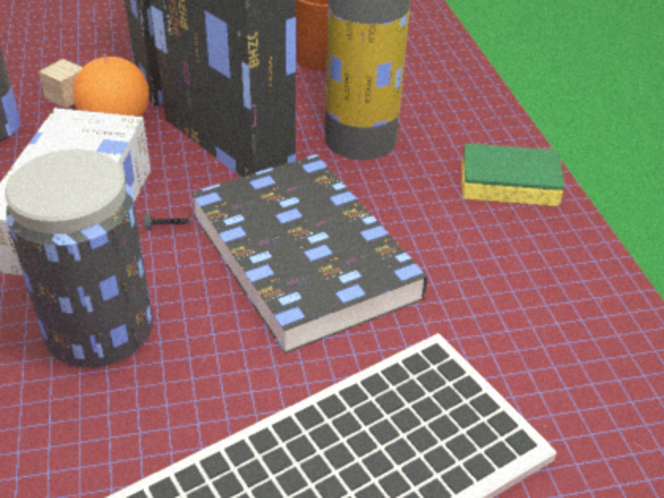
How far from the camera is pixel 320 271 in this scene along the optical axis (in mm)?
691

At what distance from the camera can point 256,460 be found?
565mm

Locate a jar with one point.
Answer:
[81, 255]

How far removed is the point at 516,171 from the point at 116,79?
1.334ft

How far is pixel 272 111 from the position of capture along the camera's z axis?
2.556 ft

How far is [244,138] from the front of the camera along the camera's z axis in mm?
790

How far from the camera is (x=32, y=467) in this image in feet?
1.884

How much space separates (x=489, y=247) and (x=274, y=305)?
0.715 feet

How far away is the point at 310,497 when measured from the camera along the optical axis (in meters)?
0.546

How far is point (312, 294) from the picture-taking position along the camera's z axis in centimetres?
67.0

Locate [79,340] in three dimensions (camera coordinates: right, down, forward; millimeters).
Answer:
(-188, 68, 614)

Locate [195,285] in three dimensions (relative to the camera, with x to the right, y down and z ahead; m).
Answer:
(-0.118, 0.031, 0.713)

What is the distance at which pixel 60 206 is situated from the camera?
549 millimetres

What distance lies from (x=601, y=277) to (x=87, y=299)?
0.434m

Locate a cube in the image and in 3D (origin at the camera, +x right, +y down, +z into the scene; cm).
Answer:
[59,83], at (-29.5, -18.0, 89.4)

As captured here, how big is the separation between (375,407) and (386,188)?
0.279 meters

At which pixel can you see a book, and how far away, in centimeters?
(307, 252), 70.8 centimeters
